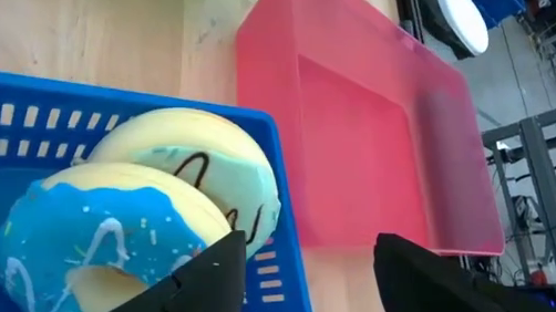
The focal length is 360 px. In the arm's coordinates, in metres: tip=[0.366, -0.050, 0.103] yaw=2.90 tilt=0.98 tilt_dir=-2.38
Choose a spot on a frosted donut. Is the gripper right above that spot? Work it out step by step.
Frosted donut: pixel (109, 224)
Where the gripper would land: (168, 283)
Gap right in the picture: about -0.048 m
Gap up in the picture: about 0.008 m
Picture right, in the arm's axes = (cos(yaw), sin(yaw)) = (cos(2.90), sin(2.90)) = (-0.971, 0.239)
Picture up, in the arm's axes = (-sin(yaw), cos(yaw)) = (-0.239, -0.971)
Move = gap right * picture right + gap up * picture up = -0.048 * (-0.971, 0.239) + 0.008 * (-0.239, -0.971) = (0.045, -0.019) m
Target = tip + move = (0.366, -0.050) + (0.045, -0.019) = (0.411, -0.069) m
Distance to move = sqrt(0.045^2 + (-0.019)^2) = 0.049 m
Lined up (within 0.02 m)? 0.049 >= 0.02, so no
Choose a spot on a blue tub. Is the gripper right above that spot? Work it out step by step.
Blue tub: pixel (0, 136)
Where the gripper would land: (168, 283)
Gap right in the picture: about -0.085 m
Gap up in the picture: about 0.043 m
Picture right, in the arm's axes = (cos(yaw), sin(yaw)) = (cos(2.90), sin(2.90)) = (-0.971, 0.239)
Picture up, in the arm's axes = (-sin(yaw), cos(yaw)) = (-0.239, -0.971)
Move = gap right * picture right + gap up * picture up = -0.085 * (-0.971, 0.239) + 0.043 * (-0.239, -0.971) = (0.072, -0.062) m
Target = tip + move = (0.366, -0.050) + (0.072, -0.062) = (0.438, -0.112) m
Distance to move = sqrt(0.072^2 + (-0.062)^2) = 0.095 m
Lined up (within 0.02 m)? 0.095 >= 0.02, so no
